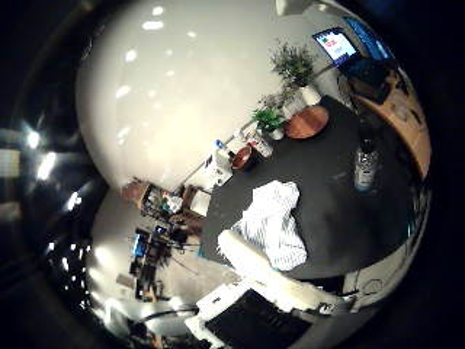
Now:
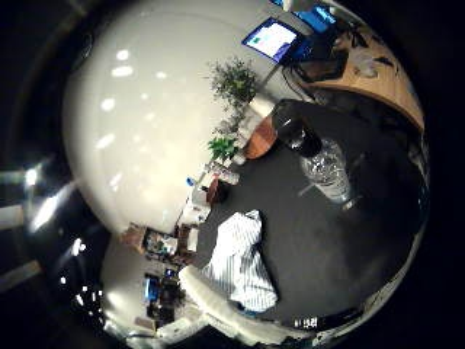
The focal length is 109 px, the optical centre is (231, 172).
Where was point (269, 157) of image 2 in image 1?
[309, 142]
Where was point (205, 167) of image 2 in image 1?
[239, 134]
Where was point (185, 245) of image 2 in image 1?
[188, 205]
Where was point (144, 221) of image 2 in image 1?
[148, 177]
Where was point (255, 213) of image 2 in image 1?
[292, 184]
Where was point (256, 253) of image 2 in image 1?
[291, 218]
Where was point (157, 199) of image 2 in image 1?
[171, 156]
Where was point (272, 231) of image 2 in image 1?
[306, 202]
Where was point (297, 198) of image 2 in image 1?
[331, 180]
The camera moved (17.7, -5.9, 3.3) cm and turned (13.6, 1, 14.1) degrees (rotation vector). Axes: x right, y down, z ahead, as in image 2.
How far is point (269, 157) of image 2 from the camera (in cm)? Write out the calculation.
Same point in image 1: (309, 142)
Lens distortion: too large to triangulate
Depth ≈ 47.1 cm
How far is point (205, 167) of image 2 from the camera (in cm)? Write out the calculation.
Same point in image 1: (239, 134)
Lens distortion: small
Corrected for the turn = (239, 134) rotated by (-13.6, -1, -14.1) degrees = (231, 161)
Disparity in x = 231 − 205 = 26 px
Pixels from centre = 231 − 231 = 0 px
Depth = (focal length × move right − pixels from centre × move ahead) / disparity = (109 × 17.7 − 0 × 3.3) / 26 = (1929.3 − 0) / 26 = 1929.3 / 26 = 74.2 cm
